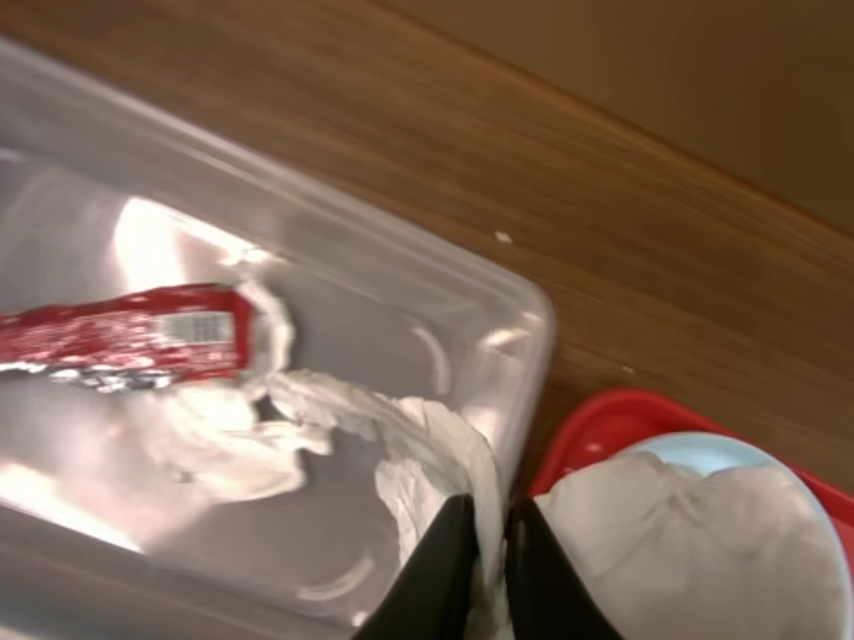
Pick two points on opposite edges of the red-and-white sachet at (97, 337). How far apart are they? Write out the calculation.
Physical span ≈ 4.2 cm
Edges: (92, 302), (105, 390)
Span in the image = √((105 - 92)² + (390 - 302)²) = 89 px
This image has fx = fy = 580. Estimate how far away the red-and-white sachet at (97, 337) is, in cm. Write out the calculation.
Distance = focal length × physical span / span in the image = 580 × 4.2 / 89 = 27.4 cm
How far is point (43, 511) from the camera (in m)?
0.27
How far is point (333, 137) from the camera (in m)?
0.33
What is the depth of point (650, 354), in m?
0.34
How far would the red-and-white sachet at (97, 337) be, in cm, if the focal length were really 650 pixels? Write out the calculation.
Distance = focal length × physical span / span in the image = 650 × 4.2 / 89 = 30.7 cm
